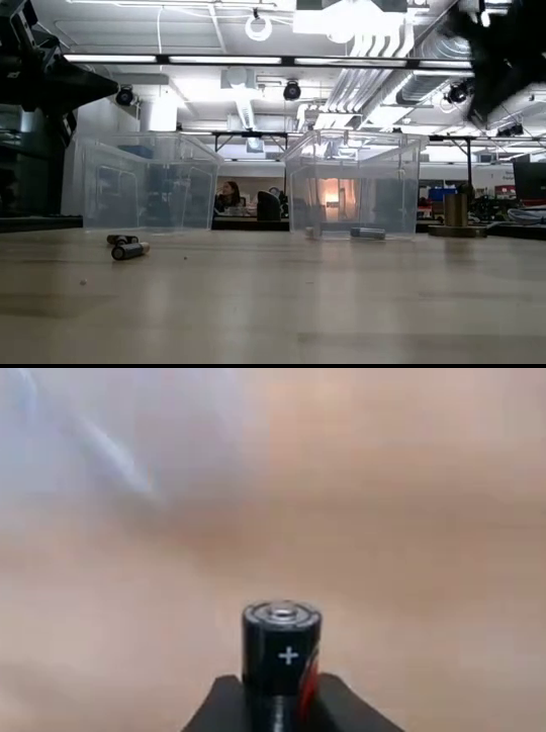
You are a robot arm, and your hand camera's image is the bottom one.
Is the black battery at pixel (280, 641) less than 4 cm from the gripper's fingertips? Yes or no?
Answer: Yes
